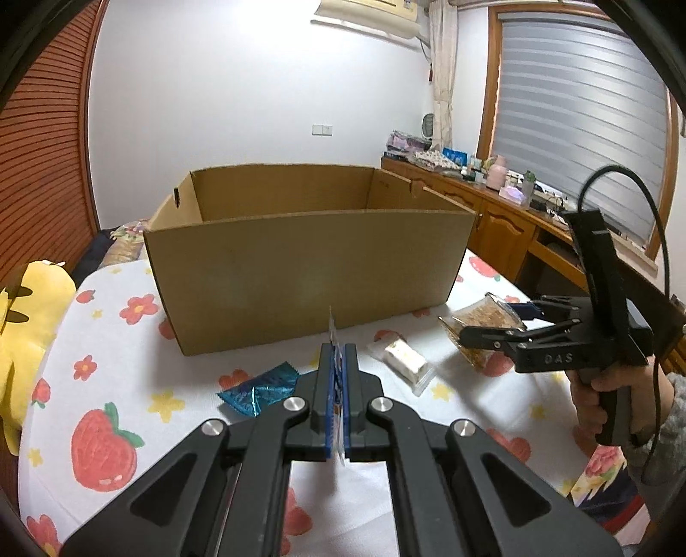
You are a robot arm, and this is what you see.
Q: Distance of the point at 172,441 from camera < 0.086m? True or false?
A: False.
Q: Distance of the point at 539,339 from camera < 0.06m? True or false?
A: False.
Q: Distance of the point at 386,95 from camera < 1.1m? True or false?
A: False.
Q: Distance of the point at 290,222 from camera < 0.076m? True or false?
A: False.
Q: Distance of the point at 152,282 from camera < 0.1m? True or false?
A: False.
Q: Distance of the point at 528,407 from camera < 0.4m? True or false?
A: True.
